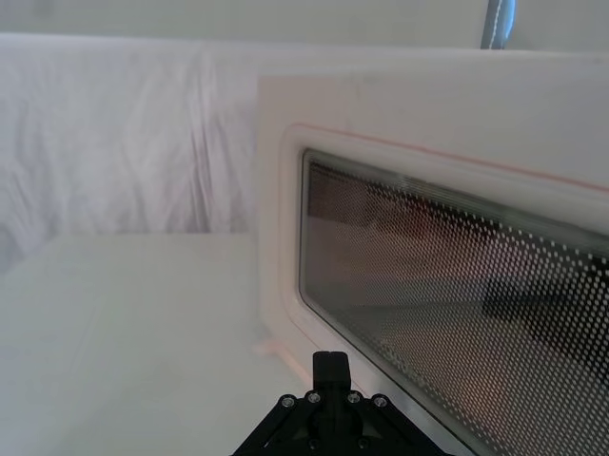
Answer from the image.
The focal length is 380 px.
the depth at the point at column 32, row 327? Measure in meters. Roughly 0.400 m.
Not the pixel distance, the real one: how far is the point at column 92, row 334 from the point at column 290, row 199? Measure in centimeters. Roughly 26.9 cm in a straight line.
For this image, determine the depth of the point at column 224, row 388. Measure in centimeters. That's 32.6 cm.
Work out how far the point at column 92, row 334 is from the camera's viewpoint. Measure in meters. Approximately 0.390 m.
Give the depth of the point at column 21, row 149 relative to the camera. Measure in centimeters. Estimated at 64.1 cm.
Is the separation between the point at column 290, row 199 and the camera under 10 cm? Nope.
